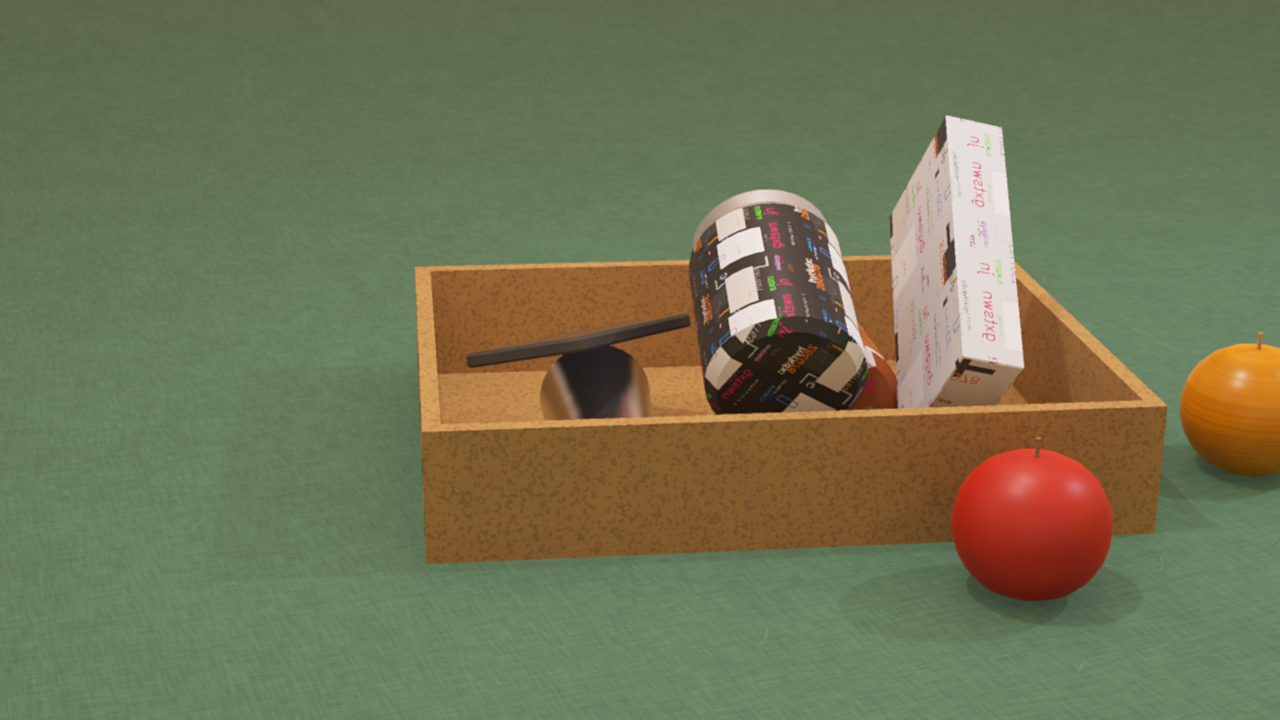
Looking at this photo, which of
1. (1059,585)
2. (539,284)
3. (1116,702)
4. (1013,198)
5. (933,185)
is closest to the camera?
(1116,702)

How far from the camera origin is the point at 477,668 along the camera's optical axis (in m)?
0.93

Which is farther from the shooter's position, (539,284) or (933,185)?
(539,284)

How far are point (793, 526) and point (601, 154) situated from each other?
3.041ft

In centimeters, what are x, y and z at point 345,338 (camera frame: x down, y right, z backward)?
(-1.5, -20.8, -139.0)

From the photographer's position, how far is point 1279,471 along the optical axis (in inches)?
45.24

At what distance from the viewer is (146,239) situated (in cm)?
162.6

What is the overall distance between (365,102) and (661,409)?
1003 millimetres

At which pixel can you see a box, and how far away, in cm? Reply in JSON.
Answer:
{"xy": [955, 274], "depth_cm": 109.1}

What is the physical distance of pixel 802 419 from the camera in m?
1.04

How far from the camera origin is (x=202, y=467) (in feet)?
3.81

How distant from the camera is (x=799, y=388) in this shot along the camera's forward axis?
1.07 metres

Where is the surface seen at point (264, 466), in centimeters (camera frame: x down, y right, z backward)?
(6.3, -22.2, -116.5)

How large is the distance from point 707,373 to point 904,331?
0.16m

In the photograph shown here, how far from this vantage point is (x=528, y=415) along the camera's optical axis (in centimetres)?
124.0

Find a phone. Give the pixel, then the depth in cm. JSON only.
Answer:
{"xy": [577, 341], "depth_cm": 106.4}

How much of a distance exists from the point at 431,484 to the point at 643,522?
0.12 meters

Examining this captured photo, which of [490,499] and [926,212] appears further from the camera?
[926,212]

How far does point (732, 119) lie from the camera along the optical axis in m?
2.09
